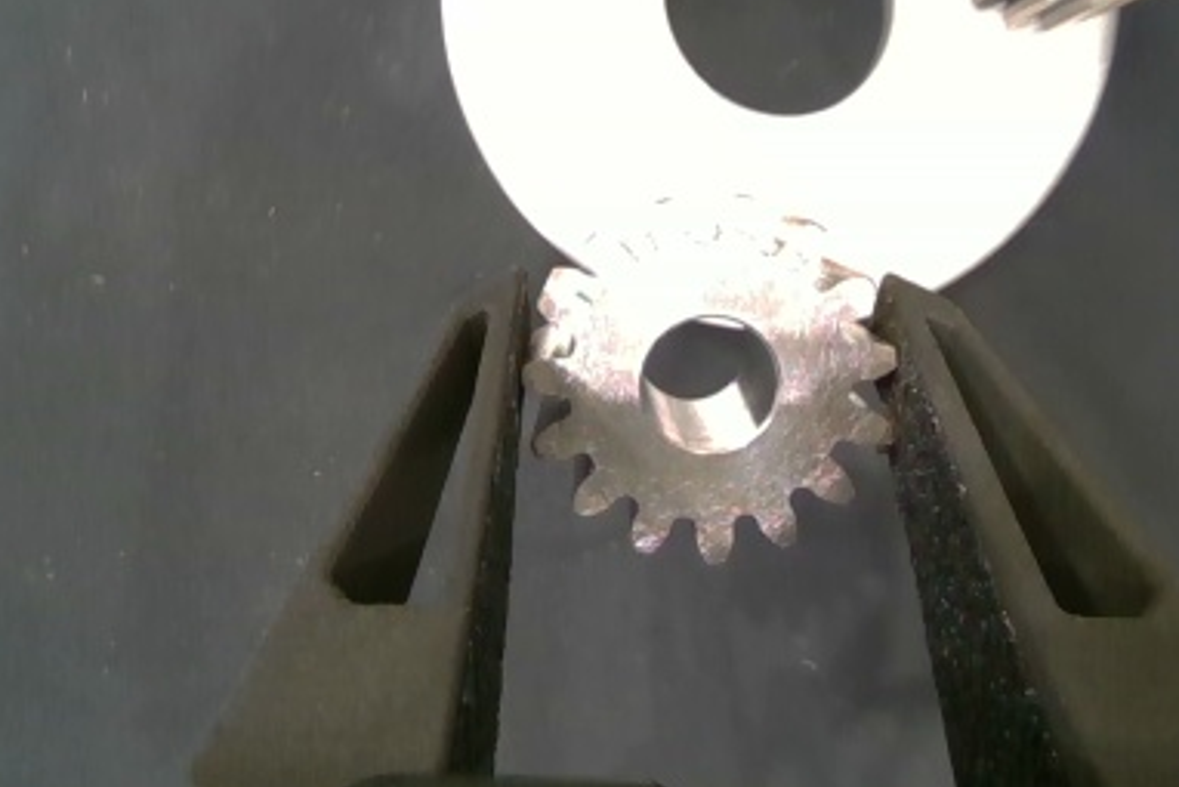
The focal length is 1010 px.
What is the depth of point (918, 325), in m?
0.107
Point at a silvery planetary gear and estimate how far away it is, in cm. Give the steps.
Location: (708, 458)
Endpoints: (697, 534), (720, 226)
Size in pixels = √((720 - 697)² + (534 - 226)²) = 309 px
Real size ≈ 3.6 cm
Distance = focal length × real size / size in pixels = 1010 × 3.6 / 309 = 11.8 cm
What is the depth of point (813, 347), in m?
0.111
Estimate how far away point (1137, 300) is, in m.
0.224
